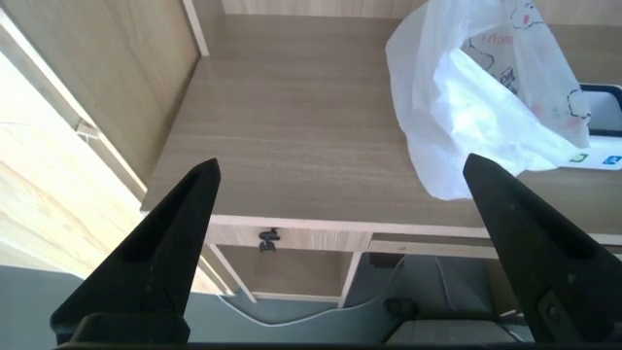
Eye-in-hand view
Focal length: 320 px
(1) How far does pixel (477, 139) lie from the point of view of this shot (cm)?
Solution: Looks like 33.1 cm.
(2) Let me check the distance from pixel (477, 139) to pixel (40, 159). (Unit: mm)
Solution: approx 531 mm
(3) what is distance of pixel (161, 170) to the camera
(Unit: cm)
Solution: Depth: 45.9 cm.
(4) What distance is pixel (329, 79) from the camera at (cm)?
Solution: It's about 57.2 cm away.
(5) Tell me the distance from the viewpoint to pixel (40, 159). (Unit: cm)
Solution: Close to 41.3 cm.
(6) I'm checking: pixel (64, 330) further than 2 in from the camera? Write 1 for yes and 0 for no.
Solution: 1
